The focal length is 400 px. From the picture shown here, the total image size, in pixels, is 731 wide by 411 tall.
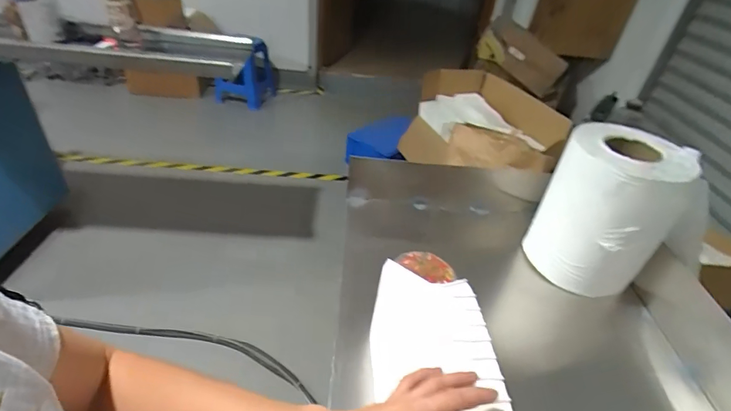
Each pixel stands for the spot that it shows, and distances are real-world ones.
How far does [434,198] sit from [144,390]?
23.62 inches

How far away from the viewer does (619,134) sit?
2.024ft

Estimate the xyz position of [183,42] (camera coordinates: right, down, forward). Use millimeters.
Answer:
(-642, -574, 1395)

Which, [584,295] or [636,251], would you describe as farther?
[584,295]

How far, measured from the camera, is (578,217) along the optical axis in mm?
599

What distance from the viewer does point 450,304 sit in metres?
0.458

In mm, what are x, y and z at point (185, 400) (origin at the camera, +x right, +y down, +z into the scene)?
(-147, 159, 322)

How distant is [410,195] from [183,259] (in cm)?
158.4

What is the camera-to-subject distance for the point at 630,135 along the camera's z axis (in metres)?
0.626

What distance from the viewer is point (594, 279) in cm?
64.0

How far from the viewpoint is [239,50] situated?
1.488 m

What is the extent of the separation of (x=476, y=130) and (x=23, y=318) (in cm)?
148.3

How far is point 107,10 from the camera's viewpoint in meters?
1.235

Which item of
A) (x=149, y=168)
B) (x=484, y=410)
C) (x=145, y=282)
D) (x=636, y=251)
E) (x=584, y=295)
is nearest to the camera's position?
(x=484, y=410)

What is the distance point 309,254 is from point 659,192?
5.294ft

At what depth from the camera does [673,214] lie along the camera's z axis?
559mm

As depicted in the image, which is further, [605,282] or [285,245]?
[285,245]

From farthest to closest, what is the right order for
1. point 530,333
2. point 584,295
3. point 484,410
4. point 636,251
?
point 530,333
point 584,295
point 636,251
point 484,410

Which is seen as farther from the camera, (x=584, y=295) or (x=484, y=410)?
(x=584, y=295)

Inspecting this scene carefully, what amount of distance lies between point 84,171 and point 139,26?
1.385 meters

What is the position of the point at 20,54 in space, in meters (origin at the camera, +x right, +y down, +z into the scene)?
(-1.047, -0.457, 1.201)

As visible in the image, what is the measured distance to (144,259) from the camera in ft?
6.611

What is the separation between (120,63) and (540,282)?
3.948 ft
